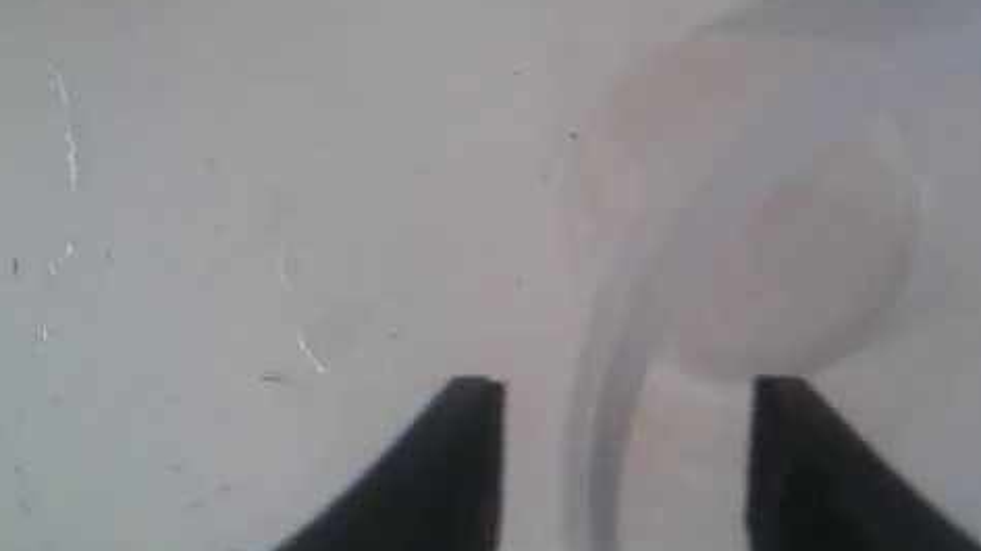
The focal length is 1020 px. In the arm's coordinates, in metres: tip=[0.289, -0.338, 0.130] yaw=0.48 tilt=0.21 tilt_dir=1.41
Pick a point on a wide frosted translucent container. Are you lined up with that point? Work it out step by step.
Wide frosted translucent container: pixel (780, 250)
Where the gripper would land: (551, 201)
Offset right in the image ≈ 0.054 m
Offset up in the image ≈ -0.013 m
Image right, in the arm's axes = (cos(yaw), sin(yaw)) = (cos(0.48), sin(0.48)) = (0.887, 0.462)
Image up, in the arm's axes = (-sin(yaw), cos(yaw)) = (-0.462, 0.887)
Move = offset right × image right + offset up × image up = 0.054 × (0.887, 0.462) + (-0.013) × (-0.462, 0.887) = (0.054, 0.013) m
New position = tip + move = (0.289, -0.338) + (0.054, 0.013) = (0.343, -0.325) m
Length of the move = √(0.054² + 0.013²) = 0.056 m
Lined up (within 0.02 m)? 0.056 ≥ 0.02, so no
